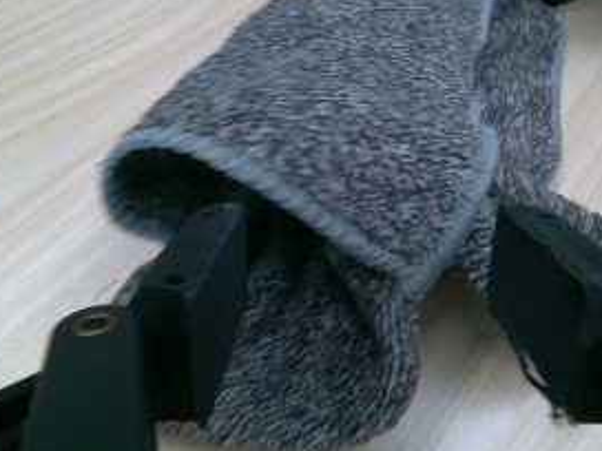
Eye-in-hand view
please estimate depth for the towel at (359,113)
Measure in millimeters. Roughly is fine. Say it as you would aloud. One hundred twenty-four millimetres
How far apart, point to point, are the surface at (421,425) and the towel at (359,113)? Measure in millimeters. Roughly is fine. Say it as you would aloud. Ninety-two millimetres
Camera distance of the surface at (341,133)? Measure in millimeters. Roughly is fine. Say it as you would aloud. One hundred nineteen millimetres
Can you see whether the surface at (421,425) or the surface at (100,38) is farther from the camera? The surface at (100,38)
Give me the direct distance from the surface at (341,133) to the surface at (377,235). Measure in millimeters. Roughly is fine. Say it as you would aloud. Twenty-seven millimetres
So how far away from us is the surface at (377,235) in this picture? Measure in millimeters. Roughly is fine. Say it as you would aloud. One hundred fourteen millimetres
